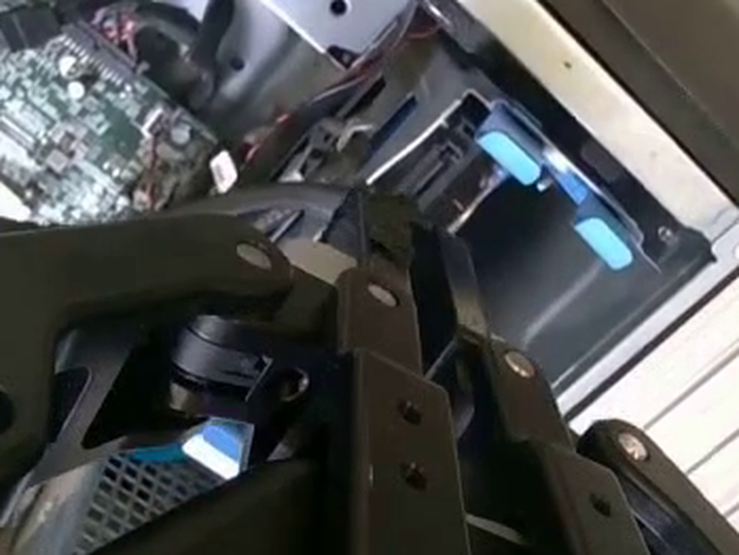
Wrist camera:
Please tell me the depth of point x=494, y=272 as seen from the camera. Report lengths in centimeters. 28.0 centimeters
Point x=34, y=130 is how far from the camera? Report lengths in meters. 0.320 meters
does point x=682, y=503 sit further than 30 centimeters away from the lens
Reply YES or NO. NO
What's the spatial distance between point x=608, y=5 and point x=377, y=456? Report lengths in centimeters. 11.8 centimeters
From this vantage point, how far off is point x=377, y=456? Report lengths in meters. 0.082 meters
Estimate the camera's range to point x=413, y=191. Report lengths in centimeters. 19.9 centimeters
